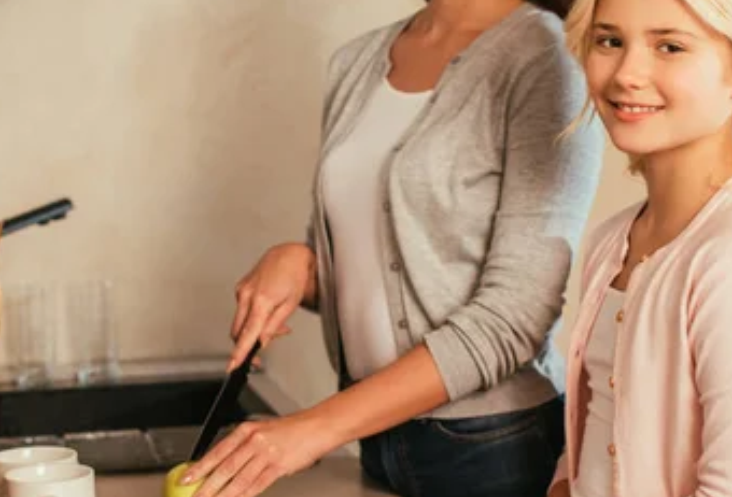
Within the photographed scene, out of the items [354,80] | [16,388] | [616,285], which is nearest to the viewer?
[616,285]

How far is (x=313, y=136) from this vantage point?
243cm

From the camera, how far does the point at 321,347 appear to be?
251 centimetres

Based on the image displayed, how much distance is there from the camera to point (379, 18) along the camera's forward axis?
2.43 meters

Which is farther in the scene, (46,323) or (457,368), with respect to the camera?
(46,323)

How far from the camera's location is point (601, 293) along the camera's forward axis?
58.0 inches

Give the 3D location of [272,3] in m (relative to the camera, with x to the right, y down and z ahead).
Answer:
(-0.15, -0.38, 2.38)

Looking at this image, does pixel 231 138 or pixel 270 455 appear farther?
pixel 231 138

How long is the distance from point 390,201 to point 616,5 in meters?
0.40

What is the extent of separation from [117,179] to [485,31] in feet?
2.73

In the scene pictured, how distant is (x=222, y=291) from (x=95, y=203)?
241 mm

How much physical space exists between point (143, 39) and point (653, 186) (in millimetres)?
1121

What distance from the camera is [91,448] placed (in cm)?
191

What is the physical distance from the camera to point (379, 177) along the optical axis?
68.8 inches

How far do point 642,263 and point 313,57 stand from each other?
3.67 feet

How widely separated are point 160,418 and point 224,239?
33 centimetres

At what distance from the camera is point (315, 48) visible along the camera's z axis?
2410 mm

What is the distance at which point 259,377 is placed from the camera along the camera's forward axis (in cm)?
234

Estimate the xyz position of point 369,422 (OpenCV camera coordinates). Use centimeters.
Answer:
(0, 18, 157)

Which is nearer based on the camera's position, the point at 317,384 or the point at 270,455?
the point at 270,455

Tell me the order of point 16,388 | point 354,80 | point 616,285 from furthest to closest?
point 16,388, point 354,80, point 616,285

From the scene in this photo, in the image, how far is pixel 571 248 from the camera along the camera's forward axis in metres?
1.64

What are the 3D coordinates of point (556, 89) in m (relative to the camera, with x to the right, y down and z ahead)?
(0.21, -0.17, 1.65)
